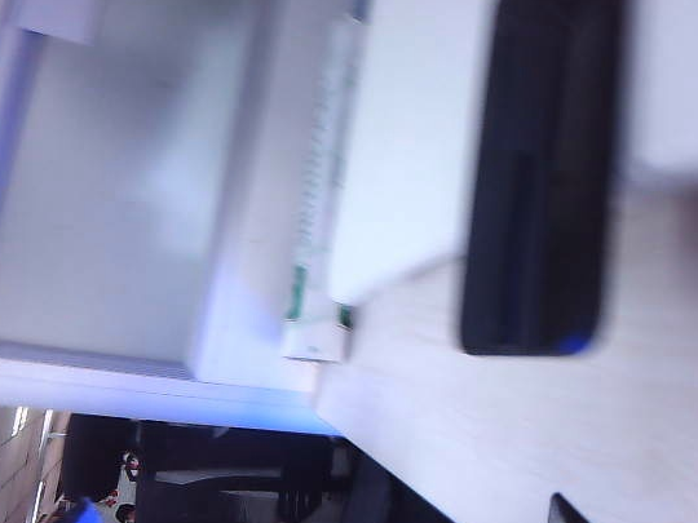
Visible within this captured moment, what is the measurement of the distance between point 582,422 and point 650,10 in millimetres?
164

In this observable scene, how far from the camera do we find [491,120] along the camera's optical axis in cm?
23.5

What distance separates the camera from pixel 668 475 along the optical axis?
19.7 centimetres

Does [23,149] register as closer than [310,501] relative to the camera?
Yes

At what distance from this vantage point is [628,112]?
0.165m

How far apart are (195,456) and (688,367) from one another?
1.536 meters

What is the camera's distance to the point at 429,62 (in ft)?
1.184

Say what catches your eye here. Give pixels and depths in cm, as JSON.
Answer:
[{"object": "phone", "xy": [542, 158], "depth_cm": 19.2}]

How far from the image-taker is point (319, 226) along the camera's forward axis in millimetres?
614

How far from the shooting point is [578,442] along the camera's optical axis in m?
0.247

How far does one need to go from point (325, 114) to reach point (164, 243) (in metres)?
0.246

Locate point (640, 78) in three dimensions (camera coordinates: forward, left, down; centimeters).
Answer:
(16.4, -8.2, -5.2)

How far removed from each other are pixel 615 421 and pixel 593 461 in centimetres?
2.1

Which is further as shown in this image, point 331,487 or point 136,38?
point 331,487

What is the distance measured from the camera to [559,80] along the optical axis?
19.1 cm

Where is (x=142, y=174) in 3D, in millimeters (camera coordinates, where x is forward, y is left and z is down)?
(720, 245, -103)

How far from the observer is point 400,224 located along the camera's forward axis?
1.191 ft

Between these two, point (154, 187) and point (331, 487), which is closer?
point (154, 187)
